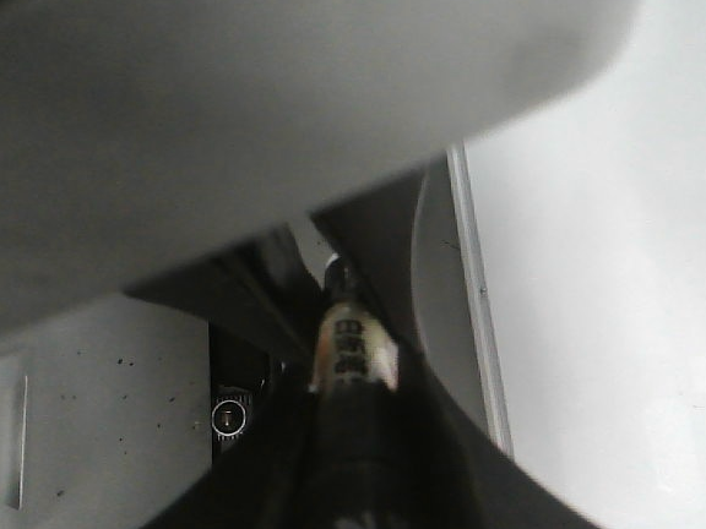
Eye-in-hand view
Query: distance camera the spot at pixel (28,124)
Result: 2.9 in.
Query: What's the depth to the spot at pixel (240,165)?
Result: 3.3 in.
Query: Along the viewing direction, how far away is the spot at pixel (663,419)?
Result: 12.6 in.
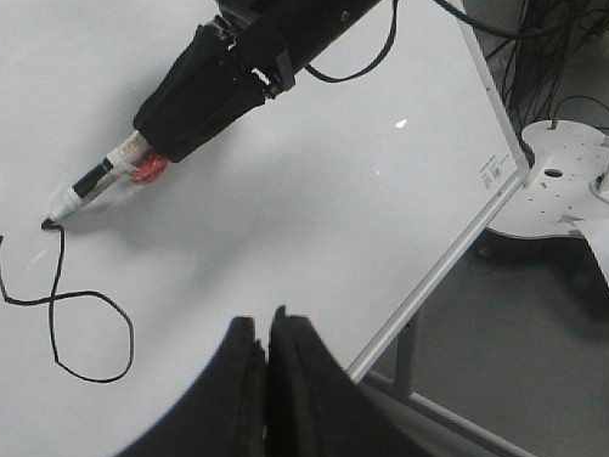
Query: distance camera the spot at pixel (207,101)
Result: 13.6 in.
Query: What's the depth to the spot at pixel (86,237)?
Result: 15.1 in.
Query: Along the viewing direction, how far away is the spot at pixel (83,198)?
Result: 14.3 in.
